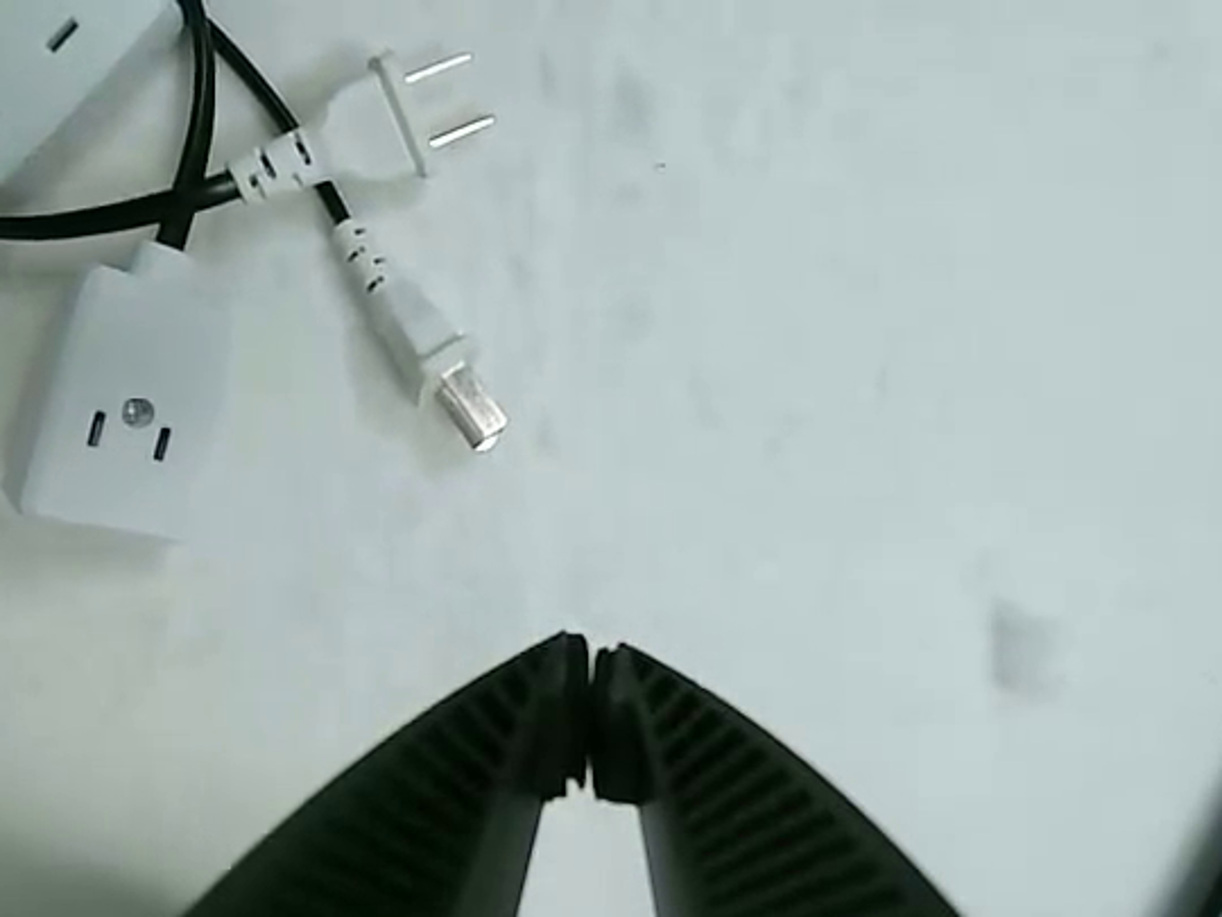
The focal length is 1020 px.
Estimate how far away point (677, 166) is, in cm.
21.9
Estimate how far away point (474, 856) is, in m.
0.093
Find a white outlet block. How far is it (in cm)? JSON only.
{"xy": [3, 73], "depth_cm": 17.6}
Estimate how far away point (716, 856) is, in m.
0.093
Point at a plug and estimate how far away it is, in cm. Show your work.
Position in the image: (118, 424)
Endpoints: (90, 523), (172, 250)
Size in pixels = √((172 − 90)² + (523 − 250)²) = 285 px
Actual size ≈ 5.3 cm
Distance = focal length × actual size / size in pixels = 1020 × 5.3 / 285 = 19.0 cm
